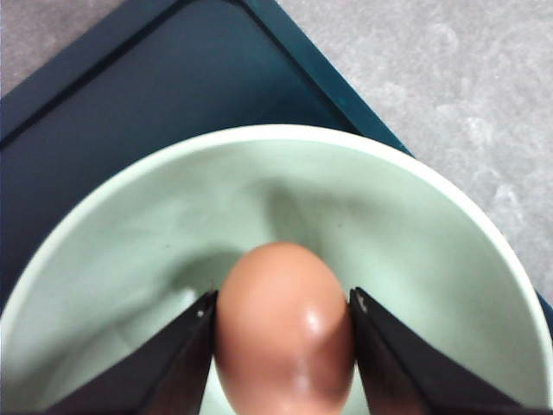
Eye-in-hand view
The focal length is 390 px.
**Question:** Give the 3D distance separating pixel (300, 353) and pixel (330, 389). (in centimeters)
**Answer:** 1.3 cm

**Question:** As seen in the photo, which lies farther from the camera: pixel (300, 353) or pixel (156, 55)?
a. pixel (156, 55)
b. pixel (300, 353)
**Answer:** a

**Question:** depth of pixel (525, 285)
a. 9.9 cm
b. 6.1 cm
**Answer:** a

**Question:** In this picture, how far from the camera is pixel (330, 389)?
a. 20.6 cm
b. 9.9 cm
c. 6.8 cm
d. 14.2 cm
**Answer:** b

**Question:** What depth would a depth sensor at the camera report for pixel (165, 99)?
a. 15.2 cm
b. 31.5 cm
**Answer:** a

